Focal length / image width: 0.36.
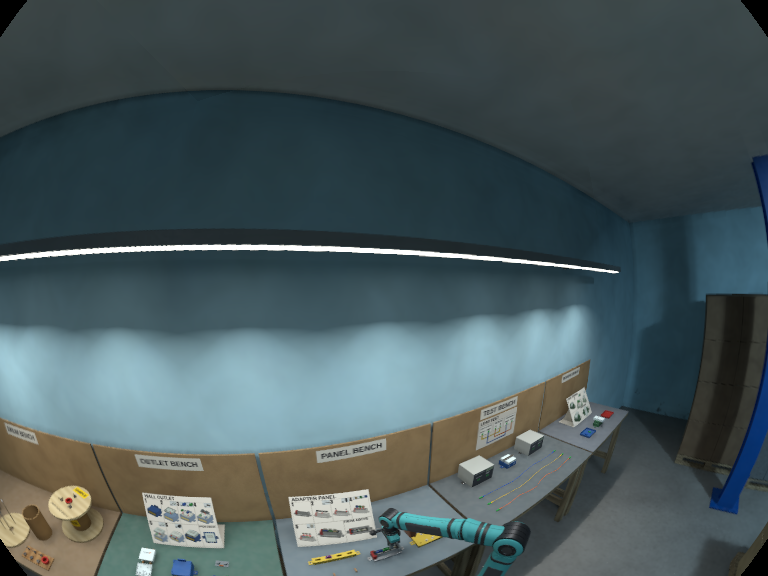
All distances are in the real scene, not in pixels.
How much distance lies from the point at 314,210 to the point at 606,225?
141.99 inches

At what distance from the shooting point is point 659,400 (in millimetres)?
2628

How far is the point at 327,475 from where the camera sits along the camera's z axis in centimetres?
125.0

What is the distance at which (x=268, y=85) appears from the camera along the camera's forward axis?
3.599 feet

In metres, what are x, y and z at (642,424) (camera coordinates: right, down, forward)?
(3.955, 2.089, 2.518)

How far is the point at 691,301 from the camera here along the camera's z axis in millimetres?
2292

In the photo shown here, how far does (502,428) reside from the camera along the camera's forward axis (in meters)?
1.79

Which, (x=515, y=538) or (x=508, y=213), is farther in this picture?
(x=508, y=213)

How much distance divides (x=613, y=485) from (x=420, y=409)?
2.62 meters

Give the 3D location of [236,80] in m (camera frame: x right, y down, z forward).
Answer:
(-0.761, -1.070, 0.997)

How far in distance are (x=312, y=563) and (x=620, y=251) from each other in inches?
187.46

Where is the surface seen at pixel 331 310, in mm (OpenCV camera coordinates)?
(-252, 108, 1307)

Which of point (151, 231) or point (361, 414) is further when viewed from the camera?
point (361, 414)

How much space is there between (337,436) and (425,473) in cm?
70.0

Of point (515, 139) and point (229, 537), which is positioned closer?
point (229, 537)

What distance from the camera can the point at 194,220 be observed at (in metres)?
1.03

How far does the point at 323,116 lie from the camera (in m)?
1.28

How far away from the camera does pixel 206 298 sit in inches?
41.85

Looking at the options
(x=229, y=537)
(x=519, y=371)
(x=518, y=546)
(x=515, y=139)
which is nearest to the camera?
(x=518, y=546)

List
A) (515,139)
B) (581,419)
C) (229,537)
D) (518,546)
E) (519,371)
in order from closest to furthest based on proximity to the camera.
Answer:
(518,546) → (229,537) → (515,139) → (519,371) → (581,419)

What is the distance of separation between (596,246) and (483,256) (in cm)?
247.5

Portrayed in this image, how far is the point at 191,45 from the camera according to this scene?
661 mm

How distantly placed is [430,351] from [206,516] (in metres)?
1.57
